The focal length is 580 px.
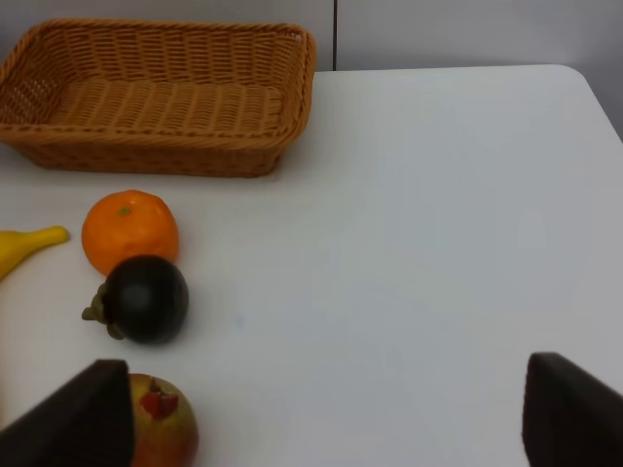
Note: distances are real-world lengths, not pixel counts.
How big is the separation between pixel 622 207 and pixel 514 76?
0.693 ft

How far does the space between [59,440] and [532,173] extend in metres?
0.525

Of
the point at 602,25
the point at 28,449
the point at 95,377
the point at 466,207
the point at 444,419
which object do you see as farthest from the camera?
the point at 602,25

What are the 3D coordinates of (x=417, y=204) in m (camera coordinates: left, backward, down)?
(-0.096, -0.521, -0.029)

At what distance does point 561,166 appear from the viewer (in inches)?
21.68

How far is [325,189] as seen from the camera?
537mm

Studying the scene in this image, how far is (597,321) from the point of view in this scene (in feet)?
1.426

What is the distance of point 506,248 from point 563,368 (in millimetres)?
395

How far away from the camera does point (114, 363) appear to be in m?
0.113

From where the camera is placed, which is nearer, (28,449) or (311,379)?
(28,449)

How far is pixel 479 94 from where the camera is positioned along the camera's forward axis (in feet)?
2.071

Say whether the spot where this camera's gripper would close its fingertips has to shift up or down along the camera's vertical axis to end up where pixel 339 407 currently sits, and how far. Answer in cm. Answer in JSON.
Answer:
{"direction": "down", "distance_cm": 8.3}

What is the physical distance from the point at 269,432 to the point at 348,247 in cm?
16.9

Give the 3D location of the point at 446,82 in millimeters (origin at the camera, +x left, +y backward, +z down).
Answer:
(-150, -648, -171)

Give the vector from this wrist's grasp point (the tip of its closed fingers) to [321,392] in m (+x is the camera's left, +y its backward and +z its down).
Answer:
(-0.004, -0.281, 0.075)

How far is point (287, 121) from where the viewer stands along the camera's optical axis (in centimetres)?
53.9

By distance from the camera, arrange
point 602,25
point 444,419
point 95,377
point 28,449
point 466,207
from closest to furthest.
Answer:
1. point 28,449
2. point 95,377
3. point 444,419
4. point 466,207
5. point 602,25

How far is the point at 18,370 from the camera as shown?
41.8cm

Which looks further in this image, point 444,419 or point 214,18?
point 214,18

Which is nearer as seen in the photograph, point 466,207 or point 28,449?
point 28,449

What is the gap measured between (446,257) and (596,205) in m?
0.149

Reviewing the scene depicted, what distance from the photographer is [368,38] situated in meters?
0.650

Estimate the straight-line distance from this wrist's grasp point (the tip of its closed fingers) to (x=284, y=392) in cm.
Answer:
29.2

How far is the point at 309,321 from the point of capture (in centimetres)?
44.0

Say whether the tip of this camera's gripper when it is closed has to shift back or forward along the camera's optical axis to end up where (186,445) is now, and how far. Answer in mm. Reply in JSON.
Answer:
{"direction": "forward", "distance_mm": 209}

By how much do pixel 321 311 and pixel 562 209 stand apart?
23.5cm

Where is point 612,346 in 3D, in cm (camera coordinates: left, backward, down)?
(-21.5, -42.1, 7.8)
